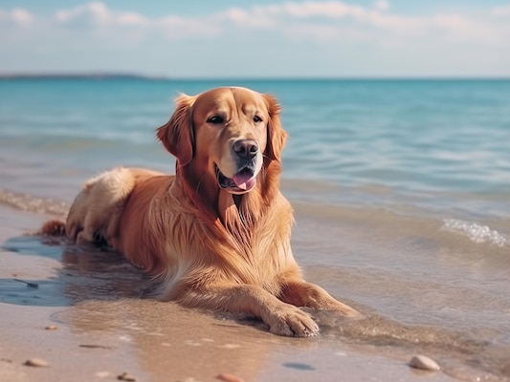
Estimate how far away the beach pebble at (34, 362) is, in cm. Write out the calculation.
Edge pixels: (23, 362), (49, 364)
Physical size ≈ 10.4 cm
Size in pixels = √((49 − 23)² + (364 − 362)²) = 26 px
Focal length ≈ 770 px
Distance = focal length × physical size / size in pixels = 770 × 10.4 / 26 = 308.0 cm
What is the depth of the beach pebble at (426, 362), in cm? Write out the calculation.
Edge pixels: (408, 361), (440, 368)
Physical size ≈ 14.2 cm
Size in pixels = √((440 − 408)² + (368 − 361)²) = 33 px
Distance = focal length × physical size / size in pixels = 770 × 14.2 / 33 = 331.3 cm
